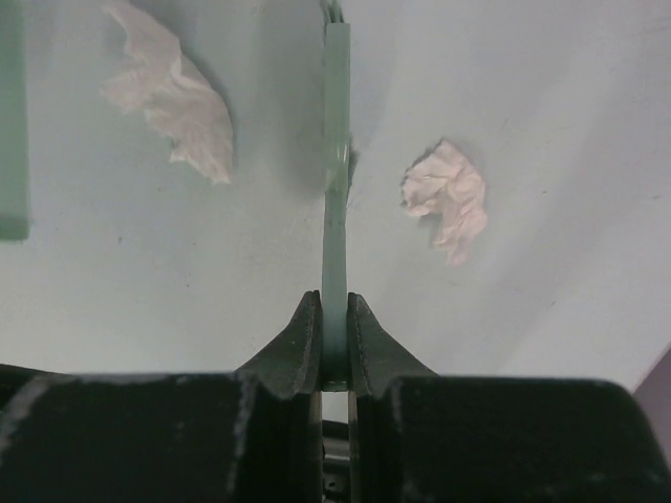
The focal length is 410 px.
Operator: How much distance separates the camera from the surface at column 239, row 44 (m)?
Robot: 0.236 metres
Operator: Need depth of the surface at column 191, row 288 from the camera. In m, please.
Robot: 0.294 metres
Operator: what depth is the surface at column 192, row 68 at
In m, please.
Robot: 0.237 metres
Operator: What's the depth to the surface at column 533, row 135 (m)?
Robot: 0.292 metres
Operator: The surface at column 239, row 44 from the surface at column 191, row 288, distance (m)?
Robot: 0.166 metres
Operator: How far away from the viewer does the surface at column 58, row 199 sit (m)?
Robot: 0.254 metres
